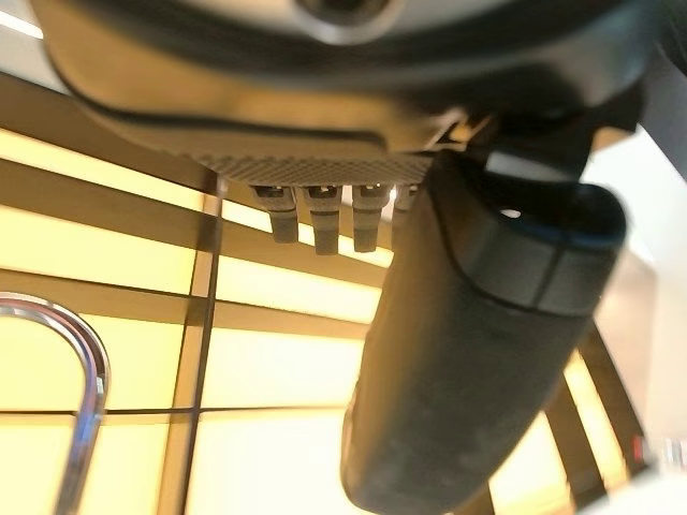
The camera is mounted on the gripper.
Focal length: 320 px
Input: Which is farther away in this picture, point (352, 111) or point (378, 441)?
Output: In terms of distance to the camera, between point (352, 111) and point (378, 441) the larger belongs to point (378, 441).
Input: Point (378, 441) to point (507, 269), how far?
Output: The vector from point (378, 441) to point (507, 269) has a length of 63mm.
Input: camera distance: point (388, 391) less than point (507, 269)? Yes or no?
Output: No.
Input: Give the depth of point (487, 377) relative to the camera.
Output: Point (487, 377) is at a depth of 66mm.
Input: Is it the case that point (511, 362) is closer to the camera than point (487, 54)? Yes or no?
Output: No.
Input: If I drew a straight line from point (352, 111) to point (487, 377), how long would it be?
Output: Going straight from point (352, 111) to point (487, 377) covers 56mm.
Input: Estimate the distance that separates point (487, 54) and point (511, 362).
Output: From point (487, 54) to point (511, 362) it is 51mm.
